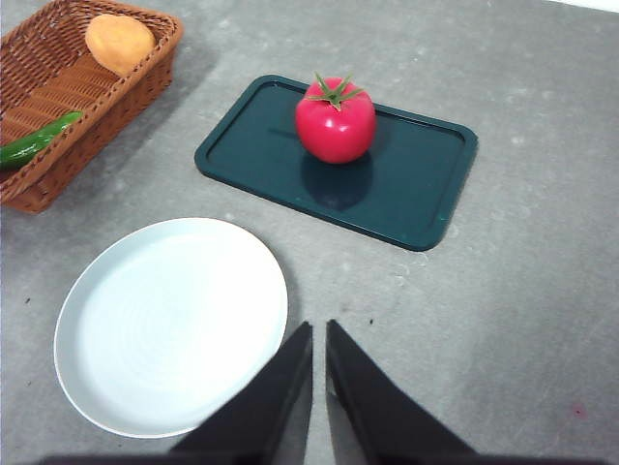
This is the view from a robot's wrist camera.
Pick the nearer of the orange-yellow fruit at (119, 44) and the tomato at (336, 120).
the tomato

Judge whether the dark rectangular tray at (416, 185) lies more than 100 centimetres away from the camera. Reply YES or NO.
NO

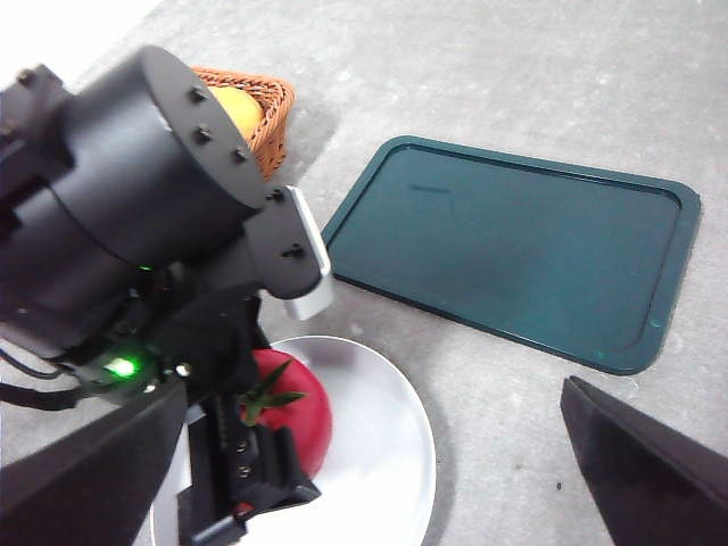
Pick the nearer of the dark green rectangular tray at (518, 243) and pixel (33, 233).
pixel (33, 233)

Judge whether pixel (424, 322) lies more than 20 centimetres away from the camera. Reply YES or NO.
YES

